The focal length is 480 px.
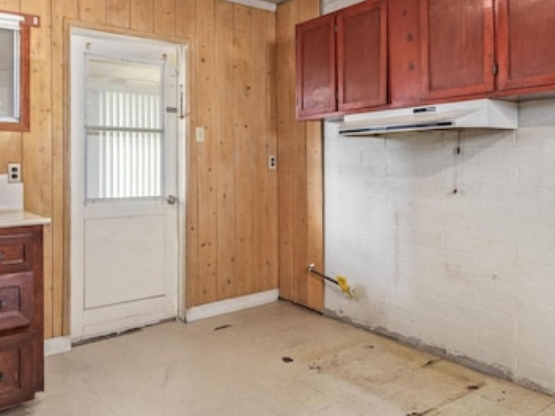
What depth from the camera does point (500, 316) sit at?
9.62ft

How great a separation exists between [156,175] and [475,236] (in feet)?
7.34

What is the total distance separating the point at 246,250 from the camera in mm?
4148

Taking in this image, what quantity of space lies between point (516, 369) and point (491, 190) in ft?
3.28

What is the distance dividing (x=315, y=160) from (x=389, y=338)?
145 cm

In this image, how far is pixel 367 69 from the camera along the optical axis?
3.00 metres

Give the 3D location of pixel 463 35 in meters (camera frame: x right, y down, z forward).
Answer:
(0.97, -0.92, 2.54)

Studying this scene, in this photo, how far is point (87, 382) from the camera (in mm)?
2729

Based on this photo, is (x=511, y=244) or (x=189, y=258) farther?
(x=189, y=258)

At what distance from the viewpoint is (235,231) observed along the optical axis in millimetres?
4060

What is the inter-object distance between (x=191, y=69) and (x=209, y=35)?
36 cm

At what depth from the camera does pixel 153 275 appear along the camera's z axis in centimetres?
364

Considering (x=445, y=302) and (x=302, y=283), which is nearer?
(x=445, y=302)

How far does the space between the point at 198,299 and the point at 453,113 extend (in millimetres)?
2351

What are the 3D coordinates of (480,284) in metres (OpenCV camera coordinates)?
(1.18, 0.44, 3.01)

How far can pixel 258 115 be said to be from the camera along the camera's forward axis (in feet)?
13.6

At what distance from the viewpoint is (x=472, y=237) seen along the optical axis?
302 centimetres

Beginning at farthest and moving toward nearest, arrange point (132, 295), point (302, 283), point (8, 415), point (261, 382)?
point (302, 283) > point (132, 295) > point (261, 382) > point (8, 415)

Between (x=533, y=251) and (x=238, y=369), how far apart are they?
1.79m

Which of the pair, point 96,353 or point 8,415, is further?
point 96,353

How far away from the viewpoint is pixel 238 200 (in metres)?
4.06

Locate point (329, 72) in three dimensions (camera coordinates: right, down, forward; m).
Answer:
(0.35, -0.93, 3.23)

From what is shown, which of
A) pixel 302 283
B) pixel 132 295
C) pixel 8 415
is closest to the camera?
pixel 8 415
